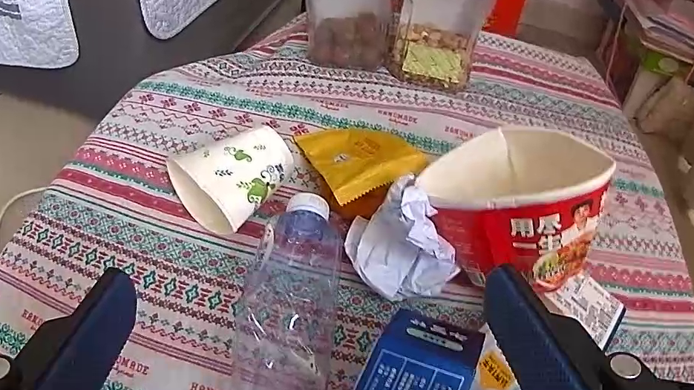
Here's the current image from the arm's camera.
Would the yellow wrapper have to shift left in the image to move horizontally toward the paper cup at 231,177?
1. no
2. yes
2. yes
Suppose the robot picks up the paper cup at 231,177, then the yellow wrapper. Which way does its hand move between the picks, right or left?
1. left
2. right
2. right
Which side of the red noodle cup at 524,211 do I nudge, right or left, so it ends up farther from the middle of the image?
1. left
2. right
1. left
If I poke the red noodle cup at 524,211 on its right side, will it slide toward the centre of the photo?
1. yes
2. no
1. yes
